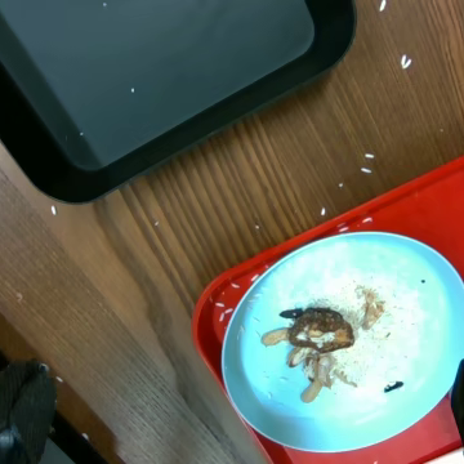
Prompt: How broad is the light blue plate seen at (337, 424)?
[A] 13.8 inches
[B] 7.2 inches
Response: B

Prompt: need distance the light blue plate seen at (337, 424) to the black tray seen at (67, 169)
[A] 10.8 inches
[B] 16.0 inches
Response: A

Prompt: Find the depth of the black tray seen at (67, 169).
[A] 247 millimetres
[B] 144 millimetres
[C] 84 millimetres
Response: A

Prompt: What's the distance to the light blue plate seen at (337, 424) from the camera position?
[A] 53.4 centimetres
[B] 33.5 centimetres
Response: B

